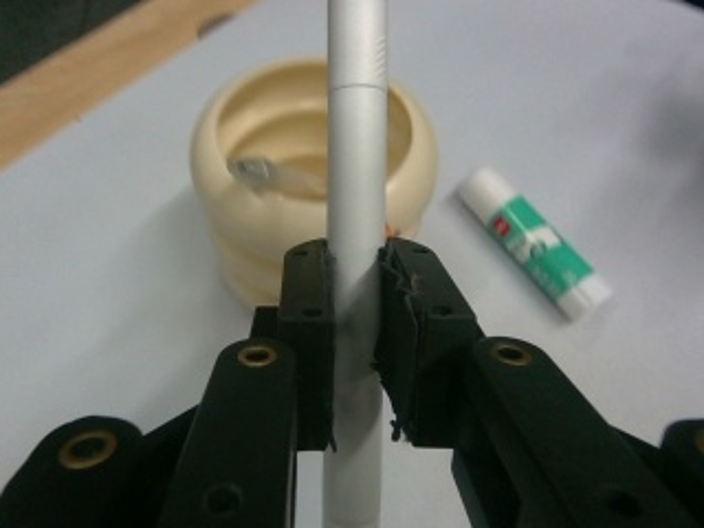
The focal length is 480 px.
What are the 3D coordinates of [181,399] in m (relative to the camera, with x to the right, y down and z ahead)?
(-0.084, 0.067, 0.228)

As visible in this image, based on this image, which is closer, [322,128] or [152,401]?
[152,401]

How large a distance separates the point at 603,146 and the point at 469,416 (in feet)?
1.037

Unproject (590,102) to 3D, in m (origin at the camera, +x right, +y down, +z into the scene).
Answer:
(0.168, -0.115, 0.354)

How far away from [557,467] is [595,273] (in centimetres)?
22.9

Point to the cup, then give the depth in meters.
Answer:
[251, 236], 0.177 meters

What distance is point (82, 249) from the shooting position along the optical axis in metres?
0.264

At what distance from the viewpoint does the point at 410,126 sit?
0.641ft

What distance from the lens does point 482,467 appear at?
2.79 inches

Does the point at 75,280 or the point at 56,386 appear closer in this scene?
the point at 56,386

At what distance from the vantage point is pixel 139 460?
0.182 ft

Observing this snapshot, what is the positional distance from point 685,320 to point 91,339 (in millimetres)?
318

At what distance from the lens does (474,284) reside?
10.78 inches

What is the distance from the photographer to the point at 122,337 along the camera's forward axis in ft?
0.789

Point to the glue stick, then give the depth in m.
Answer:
(533, 240), 0.264 m

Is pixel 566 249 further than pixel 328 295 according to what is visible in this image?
Yes

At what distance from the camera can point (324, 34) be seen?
368mm

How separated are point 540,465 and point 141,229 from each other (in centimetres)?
26.7

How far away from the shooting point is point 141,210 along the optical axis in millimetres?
280
